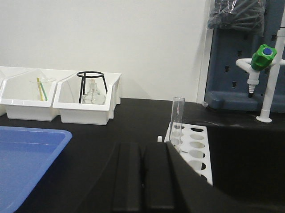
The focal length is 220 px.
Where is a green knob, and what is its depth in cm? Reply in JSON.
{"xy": [263, 55], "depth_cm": 46.5}
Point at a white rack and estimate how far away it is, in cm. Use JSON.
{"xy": [194, 146], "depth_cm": 35.6}
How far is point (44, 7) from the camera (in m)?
0.80
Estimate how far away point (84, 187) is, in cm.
38.5
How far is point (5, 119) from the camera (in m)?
0.64
